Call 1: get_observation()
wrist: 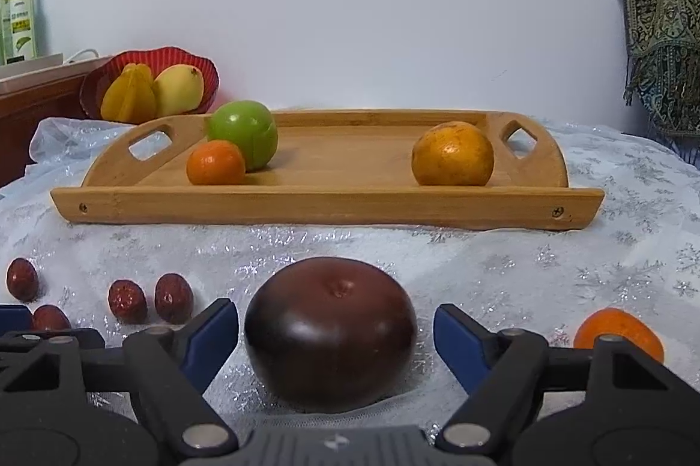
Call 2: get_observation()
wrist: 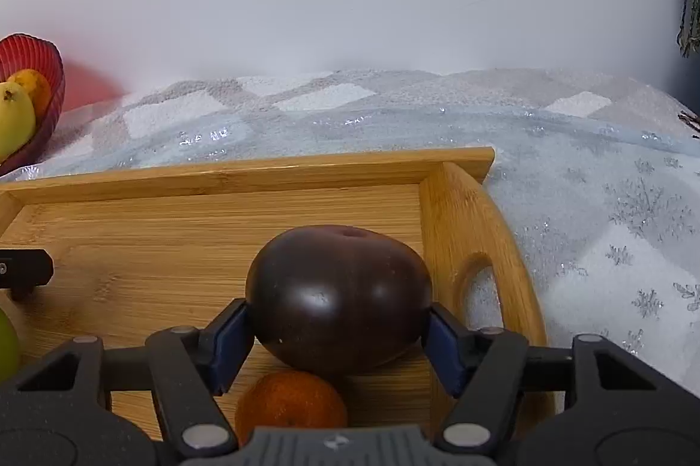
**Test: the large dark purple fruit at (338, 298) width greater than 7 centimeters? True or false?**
false

